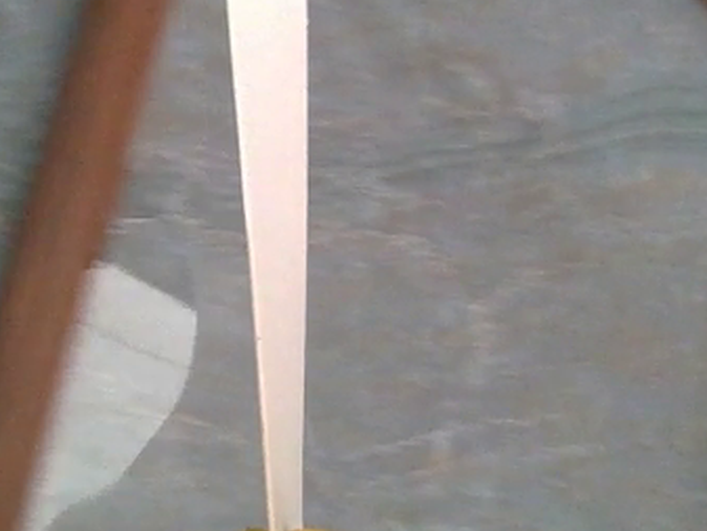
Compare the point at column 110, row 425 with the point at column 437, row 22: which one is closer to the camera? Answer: the point at column 110, row 425
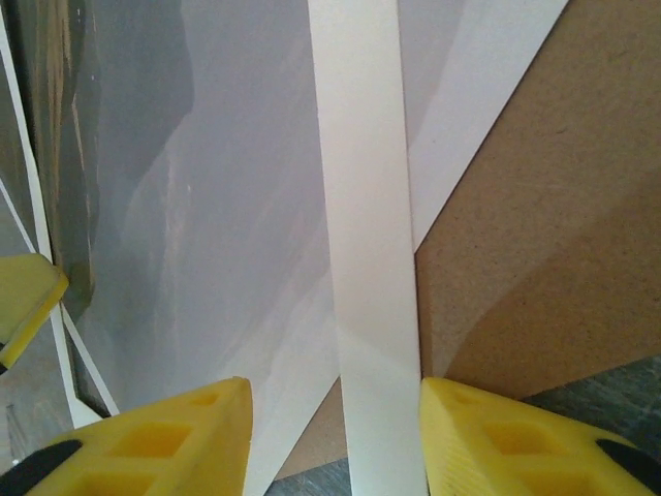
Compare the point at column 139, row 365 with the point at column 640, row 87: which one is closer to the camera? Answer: the point at column 640, row 87
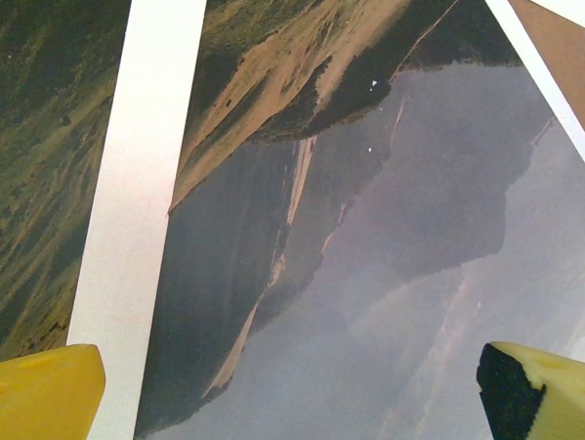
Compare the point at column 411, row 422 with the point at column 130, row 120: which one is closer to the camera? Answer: the point at column 130, row 120
